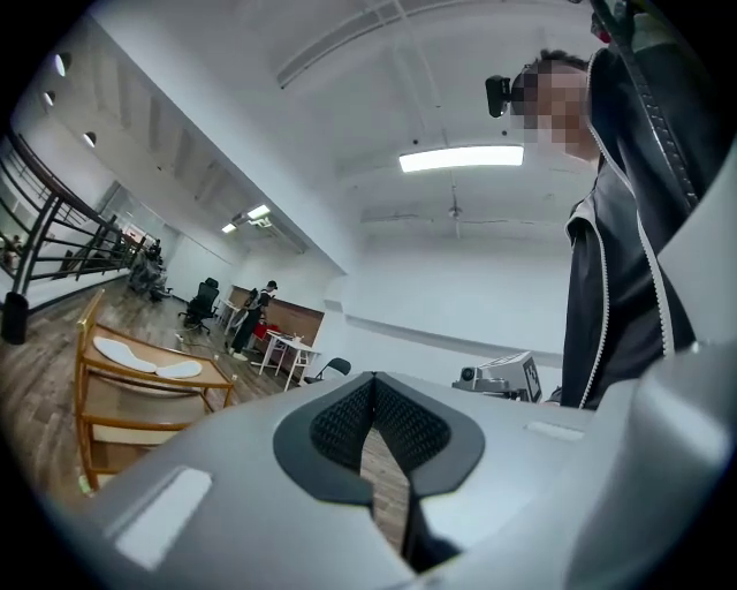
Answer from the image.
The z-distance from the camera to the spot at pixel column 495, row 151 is 1.09 m.
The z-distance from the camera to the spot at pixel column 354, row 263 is 3.07 m.
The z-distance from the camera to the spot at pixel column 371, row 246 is 3.23 m.
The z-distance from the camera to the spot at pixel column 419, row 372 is 2.08 m.
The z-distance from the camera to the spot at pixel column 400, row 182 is 2.30 m.
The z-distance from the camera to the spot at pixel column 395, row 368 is 2.23 m.
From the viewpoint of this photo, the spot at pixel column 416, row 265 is 2.67 m away.
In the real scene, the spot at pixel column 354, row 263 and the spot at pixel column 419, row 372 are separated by 2.07 m, point to point.
